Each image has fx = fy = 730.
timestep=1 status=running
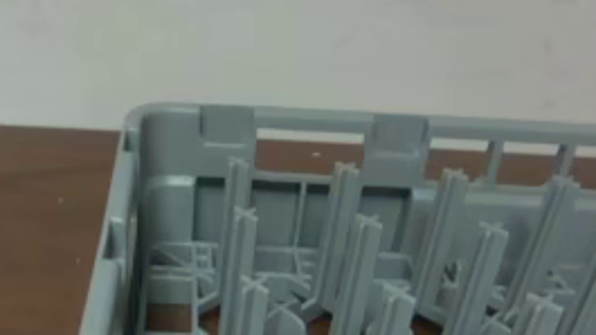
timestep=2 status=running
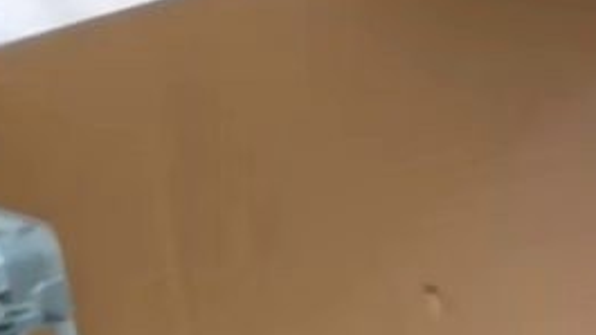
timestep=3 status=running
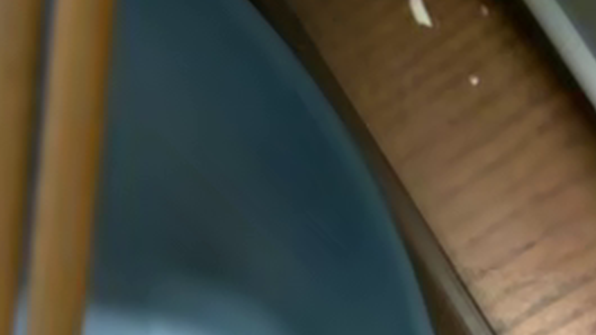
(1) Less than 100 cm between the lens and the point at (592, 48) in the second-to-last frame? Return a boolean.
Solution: true
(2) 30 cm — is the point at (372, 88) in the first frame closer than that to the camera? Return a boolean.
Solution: false
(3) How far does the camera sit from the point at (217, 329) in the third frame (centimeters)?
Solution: 13.5 cm
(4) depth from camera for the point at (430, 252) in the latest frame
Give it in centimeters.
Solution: 14.5 cm
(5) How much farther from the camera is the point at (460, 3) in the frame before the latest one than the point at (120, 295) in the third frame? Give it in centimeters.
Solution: 48.7 cm
